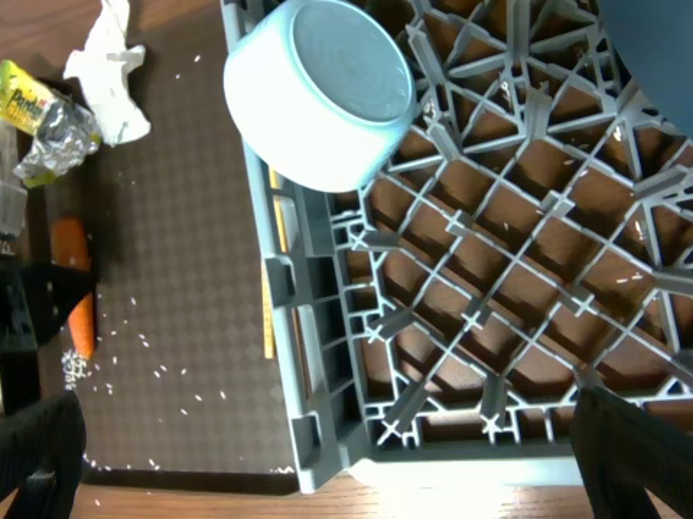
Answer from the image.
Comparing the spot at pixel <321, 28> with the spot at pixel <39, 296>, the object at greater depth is the spot at pixel <39, 296>.
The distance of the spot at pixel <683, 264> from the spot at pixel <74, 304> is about 0.464 meters.
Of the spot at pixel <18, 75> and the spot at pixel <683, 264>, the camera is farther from the spot at pixel <18, 75>.
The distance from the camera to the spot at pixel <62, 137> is 0.444 meters.
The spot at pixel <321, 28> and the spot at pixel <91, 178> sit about 0.310 meters from each other.
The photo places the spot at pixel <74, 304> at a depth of 0.413 meters.
